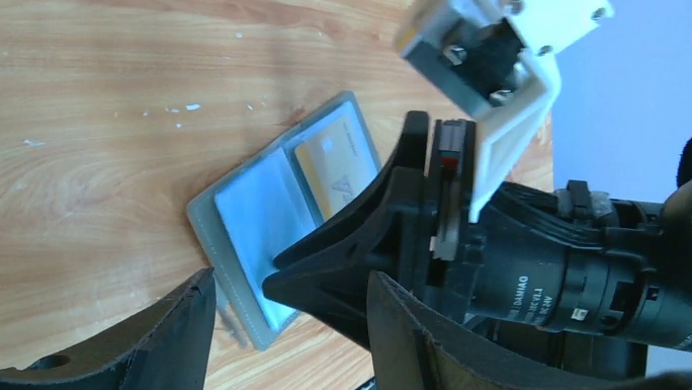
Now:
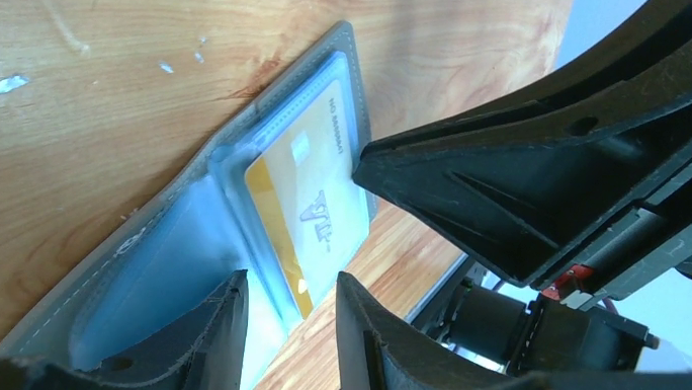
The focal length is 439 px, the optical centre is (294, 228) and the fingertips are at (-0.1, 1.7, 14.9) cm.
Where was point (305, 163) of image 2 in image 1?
[331, 155]
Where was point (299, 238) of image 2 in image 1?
[331, 198]
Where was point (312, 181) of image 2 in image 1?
[337, 167]
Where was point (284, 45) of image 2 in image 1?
[306, 102]
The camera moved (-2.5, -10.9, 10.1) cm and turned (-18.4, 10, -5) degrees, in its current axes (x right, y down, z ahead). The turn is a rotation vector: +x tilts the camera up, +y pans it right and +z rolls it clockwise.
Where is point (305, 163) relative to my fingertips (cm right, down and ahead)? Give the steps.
Same point in image 1: (331, 155)
Lens distortion: small
Corrected for the turn = (331, 155) rotated by (18.4, -10, 5) degrees = (267, -3)
Disparity in y = -3 − 163 = -166 px
Pixels from centre = -3 − 228 = -231 px
Depth = (focal length × move down − pixels from centre × move ahead) / disparity = (439 × (-10.9) − (-231) × 10.1) / (-166) = (-4785.1 − (-2333.1)) / (-166) = -2452 / (-166) = 14.8 cm
Right of the camera = (x − centre x) × depth / focal length = (305 − 294) × 14.8 / 439 = 0.4 cm
Down from the camera = (y − centre y) × depth / focal length = (163 − 228) × 14.8 / 439 = -2.2 cm
Offset = (right, down, depth) − fingertips = (0.4, -2.2, 14.8) − (-0.1, 1.7, 14.9) = (0.5, -3.9, -0.1) cm
Between the fingers? no
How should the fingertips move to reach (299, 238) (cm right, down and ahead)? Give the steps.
Same point in image 1: (331, 198)
Lens distortion: small
Corrected for the turn = (331, 198) rotated by (18.4, -10, 5) degrees = (263, 48)
Disparity in y = 48 − 238 = -190 px
Pixels from centre = 48 − 228 = -180 px
Depth = (focal length × move down − pixels from centre × move ahead) / disparity = (439 × (-10.9) − (-180) × 10.1) / (-190) = (-4785.1 − (-1818)) / (-190) = -2967.1 / (-190) = 15.6 cm
Right of the camera = (x − centre x) × depth / focal length = (299 − 294) × 15.6 / 439 = 0.2 cm
Down from the camera = (y − centre y) × depth / focal length = (238 − 228) × 15.6 / 439 = 0.4 cm
Offset = (right, down, depth) − fingertips = (0.2, 0.4, 15.6) − (-0.1, 1.7, 14.9) = (0.3, -1.3, 0.7) cm
Between the fingers? maybe
